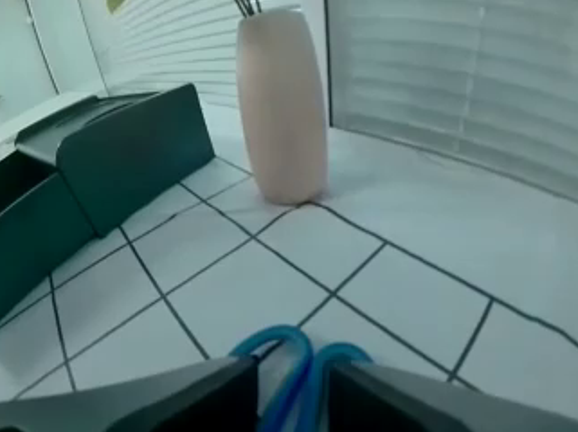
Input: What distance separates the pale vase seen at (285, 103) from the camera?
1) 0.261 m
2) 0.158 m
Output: 2) 0.158 m
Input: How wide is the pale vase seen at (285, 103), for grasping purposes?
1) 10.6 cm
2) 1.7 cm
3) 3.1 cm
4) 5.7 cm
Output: 4) 5.7 cm
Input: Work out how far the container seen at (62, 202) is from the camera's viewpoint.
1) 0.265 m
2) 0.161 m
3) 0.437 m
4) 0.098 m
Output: 2) 0.161 m
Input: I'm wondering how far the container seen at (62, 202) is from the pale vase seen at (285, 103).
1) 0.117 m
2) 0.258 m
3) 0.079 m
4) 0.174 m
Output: 4) 0.174 m
